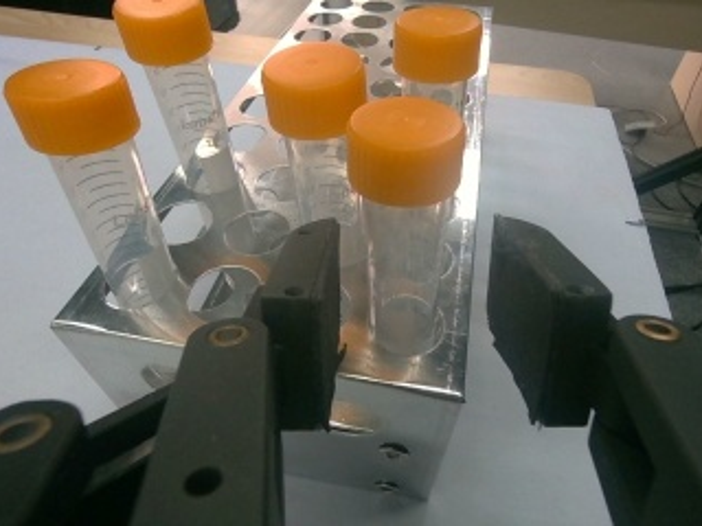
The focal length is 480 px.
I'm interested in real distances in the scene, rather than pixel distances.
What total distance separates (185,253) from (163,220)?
2.1 cm

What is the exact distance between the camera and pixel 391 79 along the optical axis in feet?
0.672

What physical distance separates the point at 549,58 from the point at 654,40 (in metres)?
0.764

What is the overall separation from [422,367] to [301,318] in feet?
0.145

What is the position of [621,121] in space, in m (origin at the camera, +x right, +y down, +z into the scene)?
(0.950, -0.496, 1.605)

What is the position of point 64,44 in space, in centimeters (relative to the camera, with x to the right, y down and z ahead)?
(-22.9, -17.6, 39.5)

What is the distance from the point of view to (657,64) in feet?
6.319

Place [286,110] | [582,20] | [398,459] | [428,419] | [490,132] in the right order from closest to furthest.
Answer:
[286,110], [428,419], [398,459], [490,132], [582,20]

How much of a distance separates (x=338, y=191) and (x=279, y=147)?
0.257 ft

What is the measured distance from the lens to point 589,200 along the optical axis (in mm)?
267

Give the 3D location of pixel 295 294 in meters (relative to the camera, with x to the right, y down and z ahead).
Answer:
(-0.009, 0.005, 0.077)

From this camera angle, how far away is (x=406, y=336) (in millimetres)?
107

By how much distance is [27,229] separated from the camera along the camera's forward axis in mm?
250

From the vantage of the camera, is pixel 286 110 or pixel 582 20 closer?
pixel 286 110

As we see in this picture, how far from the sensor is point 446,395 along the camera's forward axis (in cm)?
10.6

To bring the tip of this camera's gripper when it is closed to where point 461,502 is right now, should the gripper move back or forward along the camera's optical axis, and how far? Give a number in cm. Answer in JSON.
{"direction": "forward", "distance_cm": 4.6}

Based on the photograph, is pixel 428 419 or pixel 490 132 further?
pixel 490 132

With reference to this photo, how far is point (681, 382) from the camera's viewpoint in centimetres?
5.9

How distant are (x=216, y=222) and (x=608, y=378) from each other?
112 mm

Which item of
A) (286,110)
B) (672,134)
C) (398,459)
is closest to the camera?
(286,110)

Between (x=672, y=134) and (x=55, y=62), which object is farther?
(x=672, y=134)

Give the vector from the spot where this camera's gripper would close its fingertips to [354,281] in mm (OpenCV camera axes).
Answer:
(-15, -4, 4)

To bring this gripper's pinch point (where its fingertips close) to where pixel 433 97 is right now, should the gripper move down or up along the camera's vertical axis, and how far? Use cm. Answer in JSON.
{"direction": "up", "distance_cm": 4.9}

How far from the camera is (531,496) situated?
6.23 inches

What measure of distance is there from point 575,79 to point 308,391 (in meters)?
0.427

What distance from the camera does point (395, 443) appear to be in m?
0.129

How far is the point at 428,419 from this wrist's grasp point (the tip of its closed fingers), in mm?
30
